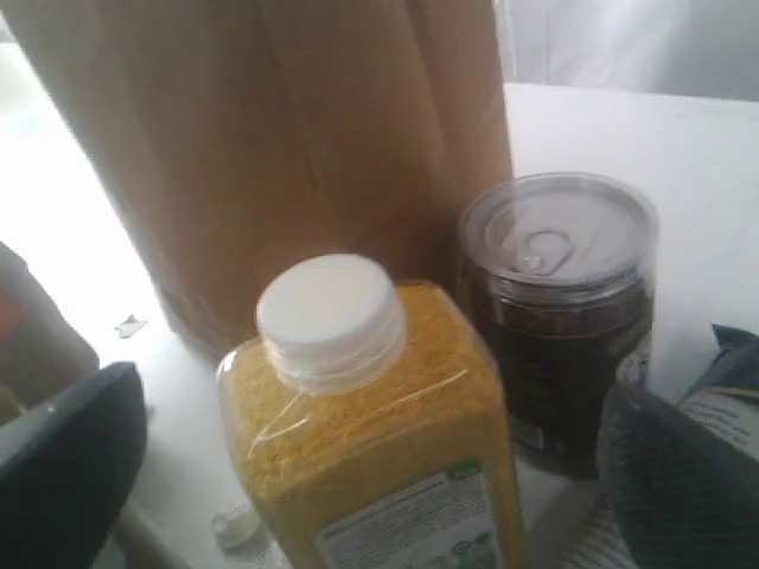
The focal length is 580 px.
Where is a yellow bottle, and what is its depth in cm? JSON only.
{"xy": [364, 408], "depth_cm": 16.5}
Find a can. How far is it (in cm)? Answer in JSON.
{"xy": [560, 245], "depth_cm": 22.6}
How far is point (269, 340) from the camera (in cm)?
15.8
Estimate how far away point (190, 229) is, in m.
0.261
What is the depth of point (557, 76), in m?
0.723
